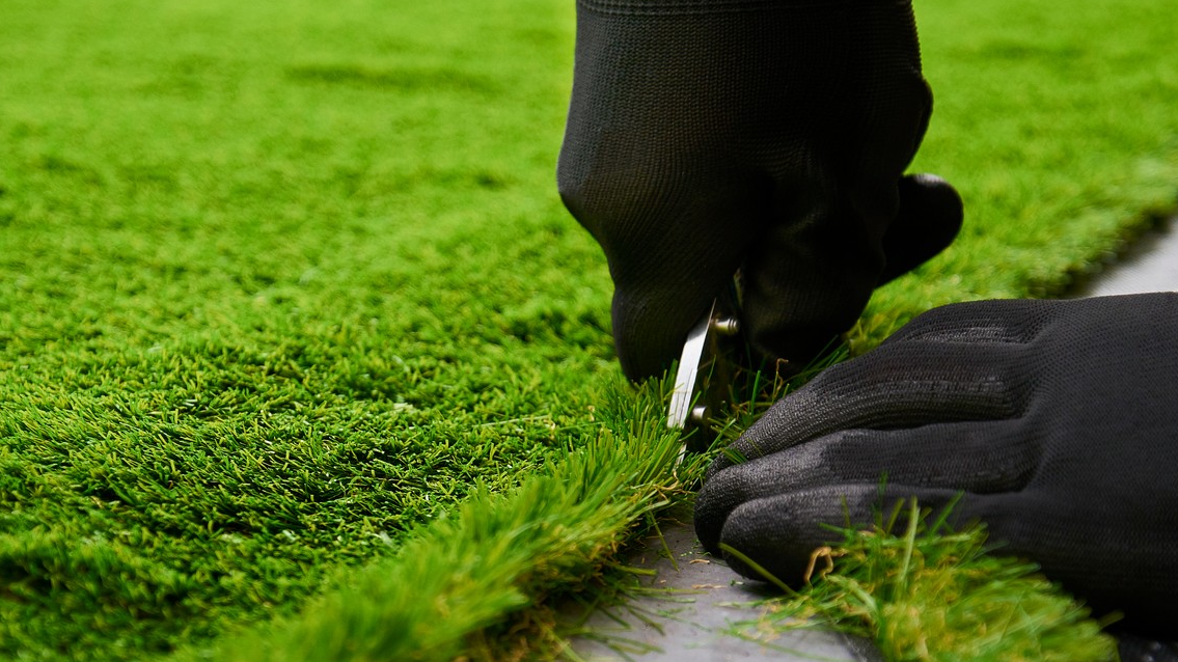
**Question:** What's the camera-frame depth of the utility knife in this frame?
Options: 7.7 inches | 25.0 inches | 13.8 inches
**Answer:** 25.0 inches

